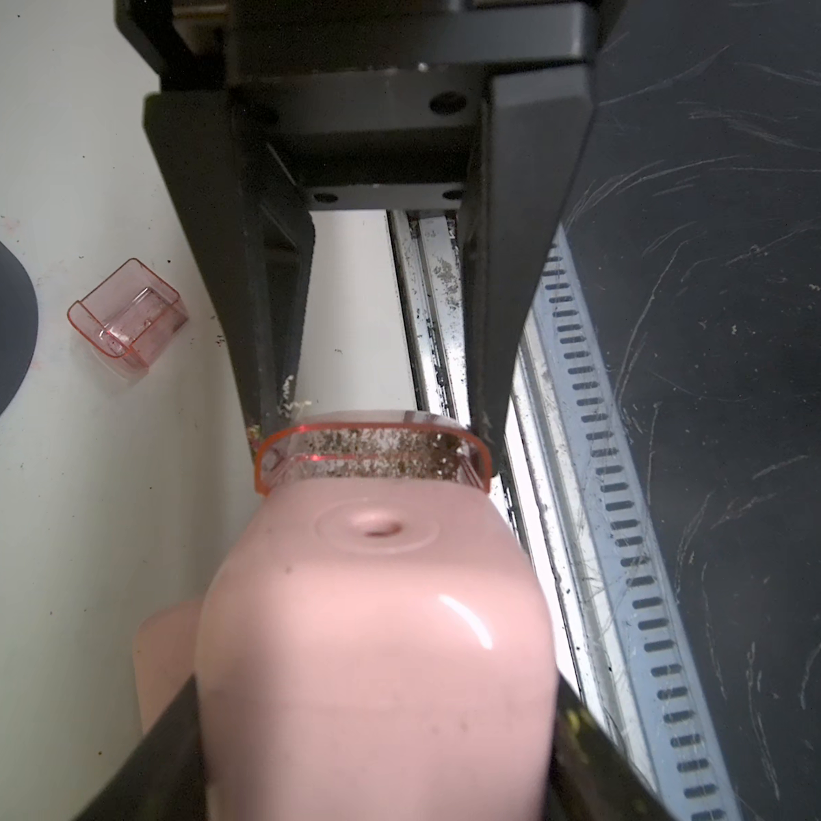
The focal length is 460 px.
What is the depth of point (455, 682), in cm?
6.5
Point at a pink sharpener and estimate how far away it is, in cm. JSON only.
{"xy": [129, 315], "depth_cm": 34.4}
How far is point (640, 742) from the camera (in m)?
0.254
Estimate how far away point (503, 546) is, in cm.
7.7
